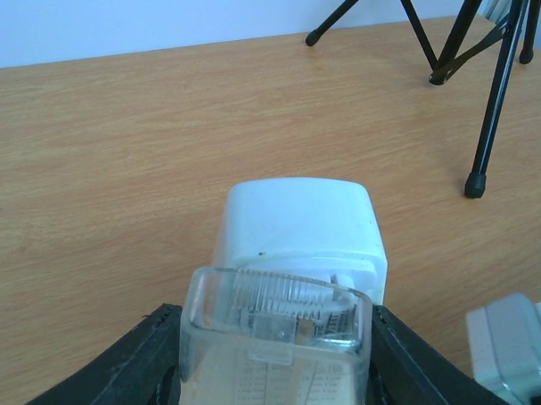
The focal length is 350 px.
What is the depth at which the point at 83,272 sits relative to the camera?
28.7 centimetres

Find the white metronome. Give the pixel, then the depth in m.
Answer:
(300, 225), 0.087 m

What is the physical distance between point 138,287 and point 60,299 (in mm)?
60

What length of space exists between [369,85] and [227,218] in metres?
0.461

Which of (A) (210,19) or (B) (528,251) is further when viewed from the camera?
(A) (210,19)

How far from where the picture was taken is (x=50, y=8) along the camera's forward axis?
1.468 feet

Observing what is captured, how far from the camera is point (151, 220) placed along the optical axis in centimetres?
32.5

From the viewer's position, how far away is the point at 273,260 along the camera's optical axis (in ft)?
0.271

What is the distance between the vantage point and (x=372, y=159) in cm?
39.3

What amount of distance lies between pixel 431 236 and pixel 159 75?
40.2cm

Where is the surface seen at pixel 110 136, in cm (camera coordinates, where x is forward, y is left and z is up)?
(39.7, 18.2, 7.5)

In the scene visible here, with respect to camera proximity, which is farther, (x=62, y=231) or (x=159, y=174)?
(x=159, y=174)

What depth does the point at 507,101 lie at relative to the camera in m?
0.486

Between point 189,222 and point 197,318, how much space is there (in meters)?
0.250

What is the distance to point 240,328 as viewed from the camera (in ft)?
0.258

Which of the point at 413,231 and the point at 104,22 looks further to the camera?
the point at 104,22

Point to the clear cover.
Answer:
(272,352)

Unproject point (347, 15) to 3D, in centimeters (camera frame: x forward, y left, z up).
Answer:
(60.0, -13.3, 32.4)

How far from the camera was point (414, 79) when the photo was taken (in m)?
0.511
